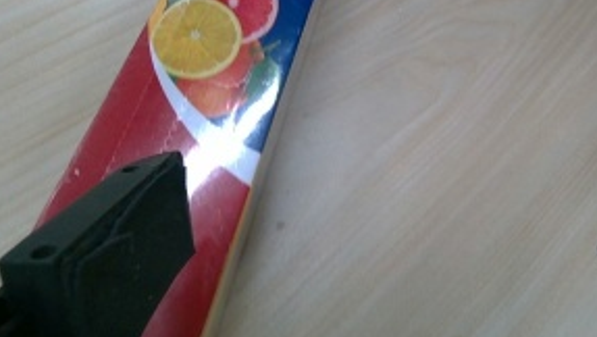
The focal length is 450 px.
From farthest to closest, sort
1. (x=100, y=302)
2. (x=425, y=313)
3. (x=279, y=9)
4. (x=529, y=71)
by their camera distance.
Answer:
(x=529, y=71), (x=425, y=313), (x=279, y=9), (x=100, y=302)

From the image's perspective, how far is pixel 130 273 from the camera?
0.077 meters

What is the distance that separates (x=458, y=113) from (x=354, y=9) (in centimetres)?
7.5

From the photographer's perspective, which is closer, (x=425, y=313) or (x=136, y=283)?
(x=136, y=283)

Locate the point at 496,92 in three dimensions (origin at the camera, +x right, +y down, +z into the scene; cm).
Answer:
(10.1, -3.8, 21.8)

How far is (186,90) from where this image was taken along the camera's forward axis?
0.479ft

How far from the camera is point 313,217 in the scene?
0.621ft

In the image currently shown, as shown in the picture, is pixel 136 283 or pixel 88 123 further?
pixel 88 123

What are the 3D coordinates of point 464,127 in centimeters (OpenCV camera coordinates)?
(8.0, -1.9, 21.0)

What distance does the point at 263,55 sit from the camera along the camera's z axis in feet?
0.497

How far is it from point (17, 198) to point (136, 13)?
9.3 cm

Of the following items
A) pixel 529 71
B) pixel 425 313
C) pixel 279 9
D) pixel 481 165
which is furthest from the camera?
pixel 529 71

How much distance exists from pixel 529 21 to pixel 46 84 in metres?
0.241

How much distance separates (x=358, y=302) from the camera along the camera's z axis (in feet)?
0.589

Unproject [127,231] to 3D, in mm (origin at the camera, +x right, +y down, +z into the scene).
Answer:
(-27, 10, 76)

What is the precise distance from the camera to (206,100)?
145mm

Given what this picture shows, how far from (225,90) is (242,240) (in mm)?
49

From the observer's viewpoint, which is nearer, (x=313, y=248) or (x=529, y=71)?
(x=313, y=248)

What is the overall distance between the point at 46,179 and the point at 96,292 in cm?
13.5

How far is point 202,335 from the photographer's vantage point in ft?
0.394

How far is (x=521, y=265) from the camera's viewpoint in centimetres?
19.0

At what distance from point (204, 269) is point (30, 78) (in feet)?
0.434

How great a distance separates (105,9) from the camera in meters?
0.212
